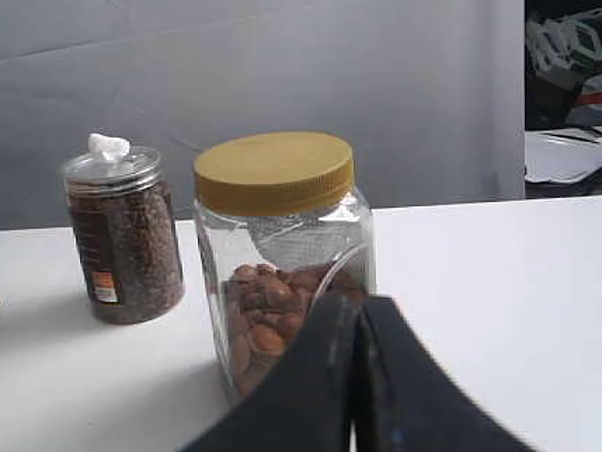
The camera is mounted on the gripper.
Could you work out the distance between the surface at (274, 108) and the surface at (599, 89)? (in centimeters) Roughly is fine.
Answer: 293 centimeters or so.
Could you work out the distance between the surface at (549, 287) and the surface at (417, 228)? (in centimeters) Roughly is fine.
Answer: 15 centimeters or so.
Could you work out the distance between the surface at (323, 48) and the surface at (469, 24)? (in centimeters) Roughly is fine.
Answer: 19 centimeters or so.
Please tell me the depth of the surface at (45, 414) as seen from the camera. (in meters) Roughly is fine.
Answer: The surface at (45, 414) sits about 0.46 meters away.
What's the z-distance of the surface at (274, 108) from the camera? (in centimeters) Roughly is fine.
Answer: Maybe 93 centimeters.
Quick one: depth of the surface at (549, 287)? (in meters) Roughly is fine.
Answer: About 0.54 meters from the camera.
